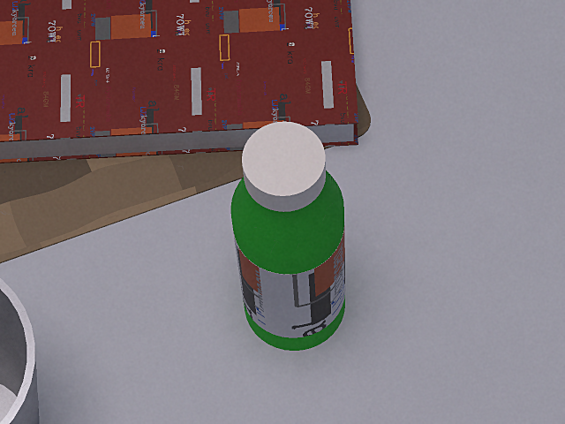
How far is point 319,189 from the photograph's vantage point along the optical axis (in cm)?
66.2

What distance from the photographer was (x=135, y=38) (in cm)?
81.3

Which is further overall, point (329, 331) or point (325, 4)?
point (325, 4)

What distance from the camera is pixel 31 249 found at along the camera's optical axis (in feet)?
2.604

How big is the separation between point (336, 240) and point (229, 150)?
0.421 feet

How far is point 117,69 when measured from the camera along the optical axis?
80.7 cm

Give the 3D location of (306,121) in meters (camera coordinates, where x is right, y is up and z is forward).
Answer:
(0.010, 0.039, 0.792)

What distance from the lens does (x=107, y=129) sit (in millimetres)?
794

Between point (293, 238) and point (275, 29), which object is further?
point (275, 29)

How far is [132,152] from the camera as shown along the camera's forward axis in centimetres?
81.1

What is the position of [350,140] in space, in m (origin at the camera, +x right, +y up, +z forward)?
(0.030, 0.031, 0.809)

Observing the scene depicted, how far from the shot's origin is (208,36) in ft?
2.665

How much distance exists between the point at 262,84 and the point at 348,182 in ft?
0.187

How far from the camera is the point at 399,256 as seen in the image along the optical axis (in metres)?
0.787

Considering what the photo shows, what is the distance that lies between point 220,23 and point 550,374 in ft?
0.695

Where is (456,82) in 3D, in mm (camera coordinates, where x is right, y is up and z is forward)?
(78, 58, 823)

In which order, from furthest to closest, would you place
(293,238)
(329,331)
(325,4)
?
(325,4) → (329,331) → (293,238)

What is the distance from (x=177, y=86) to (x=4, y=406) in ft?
0.518

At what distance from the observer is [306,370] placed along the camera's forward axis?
767 mm

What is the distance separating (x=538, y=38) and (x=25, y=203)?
0.796ft

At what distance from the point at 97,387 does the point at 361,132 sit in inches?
6.40

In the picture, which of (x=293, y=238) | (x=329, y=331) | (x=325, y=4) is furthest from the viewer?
(x=325, y=4)

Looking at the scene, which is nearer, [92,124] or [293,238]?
[293,238]
